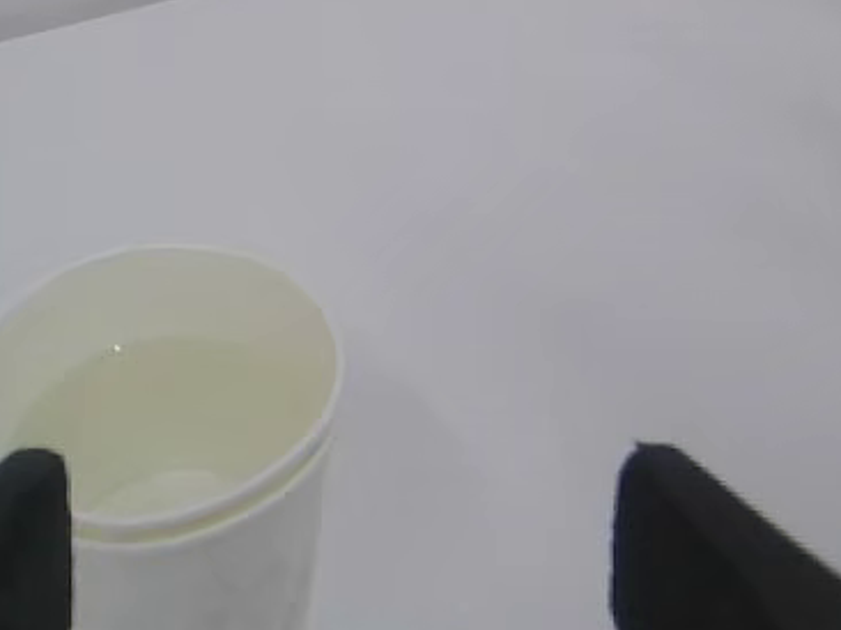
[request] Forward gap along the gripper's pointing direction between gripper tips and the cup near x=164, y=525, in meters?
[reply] I'd say 0.051 meters.
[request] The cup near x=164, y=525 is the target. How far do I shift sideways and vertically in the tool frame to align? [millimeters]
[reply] The gripper should go 28 millimeters to the left and 36 millimeters down.
